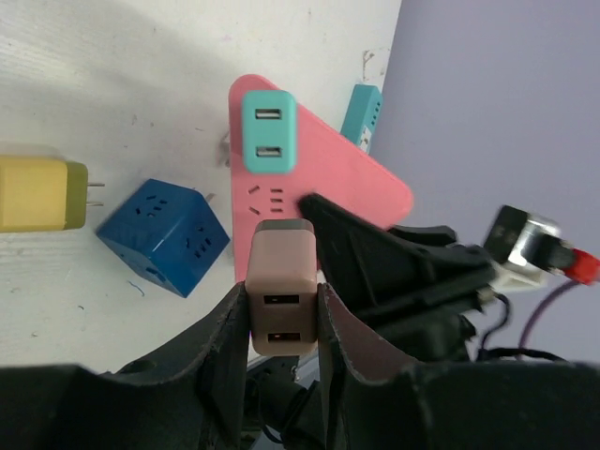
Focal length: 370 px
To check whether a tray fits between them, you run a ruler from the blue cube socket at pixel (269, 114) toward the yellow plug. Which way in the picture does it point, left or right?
left
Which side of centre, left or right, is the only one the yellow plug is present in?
left
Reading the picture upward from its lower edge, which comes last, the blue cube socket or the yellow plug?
the blue cube socket
